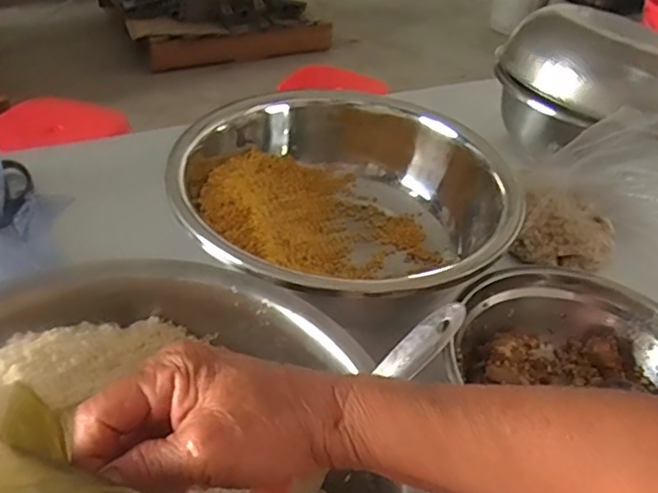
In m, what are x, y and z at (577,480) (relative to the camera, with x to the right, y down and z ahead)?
(0.100, 0.094, 0.238)

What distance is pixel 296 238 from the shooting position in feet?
2.048

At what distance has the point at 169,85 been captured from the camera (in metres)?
2.139

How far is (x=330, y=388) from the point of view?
10.24 inches

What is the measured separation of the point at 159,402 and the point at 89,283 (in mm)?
253

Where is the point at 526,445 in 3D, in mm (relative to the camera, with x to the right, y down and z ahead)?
(82, 83, 245)

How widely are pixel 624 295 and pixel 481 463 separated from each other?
376 millimetres

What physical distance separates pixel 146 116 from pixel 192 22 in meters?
0.453

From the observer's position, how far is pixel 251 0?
217.8cm

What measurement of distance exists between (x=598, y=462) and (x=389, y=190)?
515 millimetres

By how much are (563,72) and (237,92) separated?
1.561 metres

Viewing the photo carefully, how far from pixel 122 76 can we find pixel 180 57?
21.5 centimetres

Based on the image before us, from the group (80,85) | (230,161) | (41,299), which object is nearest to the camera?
(41,299)

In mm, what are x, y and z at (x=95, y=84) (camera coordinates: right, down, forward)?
(-810, -563, 2065)

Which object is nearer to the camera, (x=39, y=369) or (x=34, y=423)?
(x=34, y=423)

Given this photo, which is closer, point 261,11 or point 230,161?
point 230,161

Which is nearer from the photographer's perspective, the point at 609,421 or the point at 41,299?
the point at 609,421

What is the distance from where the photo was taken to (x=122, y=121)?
1232 mm

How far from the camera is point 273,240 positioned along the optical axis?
56.8 cm

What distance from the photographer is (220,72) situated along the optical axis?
2.208m

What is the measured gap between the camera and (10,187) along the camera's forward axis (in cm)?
69.8

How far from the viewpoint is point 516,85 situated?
799 millimetres

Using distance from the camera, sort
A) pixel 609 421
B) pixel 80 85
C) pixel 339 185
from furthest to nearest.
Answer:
1. pixel 80 85
2. pixel 339 185
3. pixel 609 421
